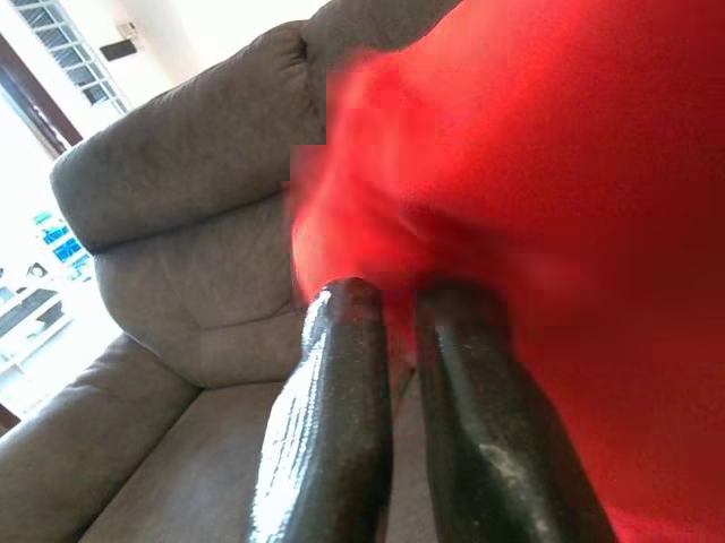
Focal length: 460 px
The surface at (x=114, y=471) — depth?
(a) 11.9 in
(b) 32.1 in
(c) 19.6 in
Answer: (b) 32.1 in
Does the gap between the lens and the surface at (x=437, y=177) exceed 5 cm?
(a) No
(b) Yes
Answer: (b) Yes
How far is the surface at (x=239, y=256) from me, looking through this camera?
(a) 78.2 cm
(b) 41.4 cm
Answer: (a) 78.2 cm
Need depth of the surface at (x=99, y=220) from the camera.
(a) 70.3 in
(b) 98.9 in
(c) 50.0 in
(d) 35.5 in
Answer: (d) 35.5 in
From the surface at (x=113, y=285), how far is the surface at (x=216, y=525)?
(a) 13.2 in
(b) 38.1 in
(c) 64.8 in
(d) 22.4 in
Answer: (d) 22.4 in
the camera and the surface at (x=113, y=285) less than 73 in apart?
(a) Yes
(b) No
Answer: (a) Yes
